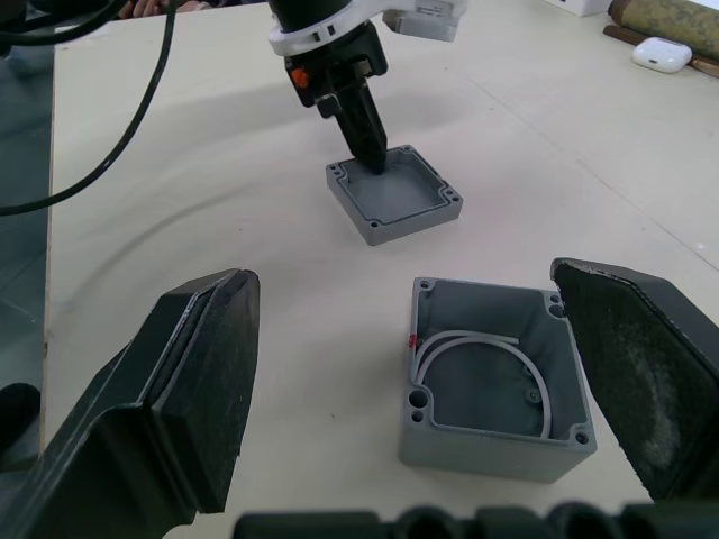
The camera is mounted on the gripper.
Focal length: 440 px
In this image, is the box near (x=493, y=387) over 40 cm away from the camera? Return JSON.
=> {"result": false}
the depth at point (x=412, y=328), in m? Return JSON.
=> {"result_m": 0.190}
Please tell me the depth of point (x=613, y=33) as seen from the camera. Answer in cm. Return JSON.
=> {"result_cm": 51.4}
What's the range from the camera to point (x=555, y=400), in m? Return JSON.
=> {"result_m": 0.192}
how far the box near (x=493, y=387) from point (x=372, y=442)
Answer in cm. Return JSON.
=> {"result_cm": 6.3}
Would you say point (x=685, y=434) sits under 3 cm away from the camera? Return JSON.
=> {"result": false}
